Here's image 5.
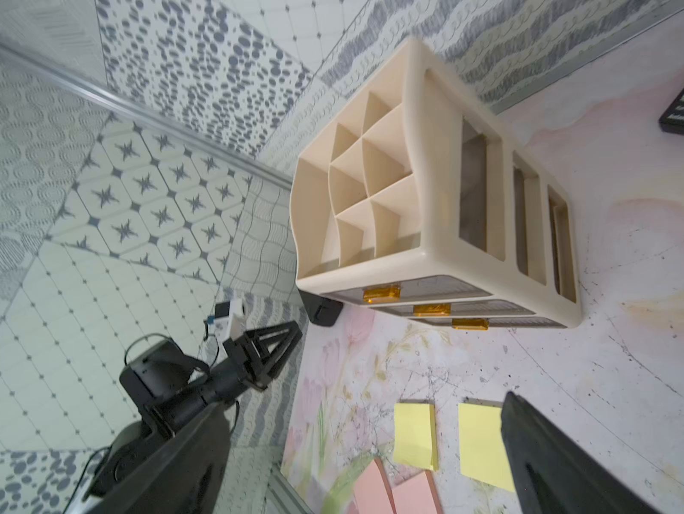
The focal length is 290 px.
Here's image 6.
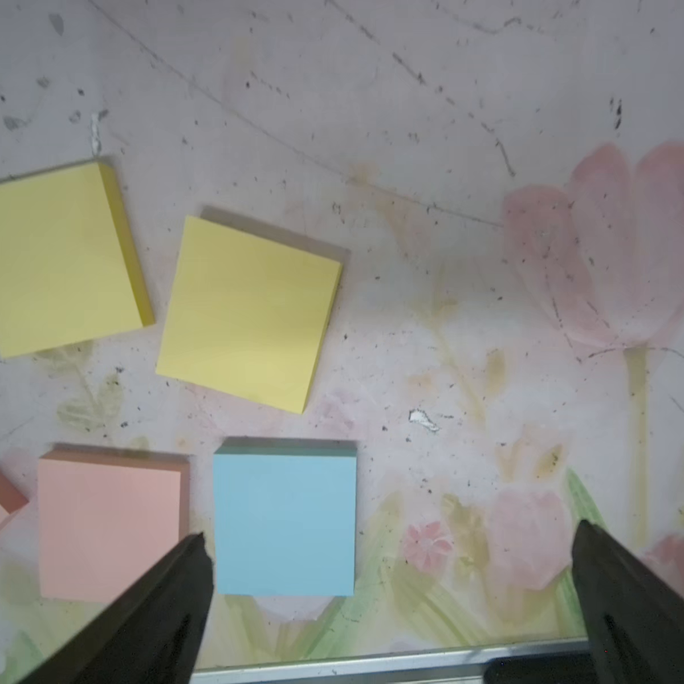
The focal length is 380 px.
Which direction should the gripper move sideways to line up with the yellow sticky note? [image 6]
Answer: Left
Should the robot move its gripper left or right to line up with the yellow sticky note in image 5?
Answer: Right
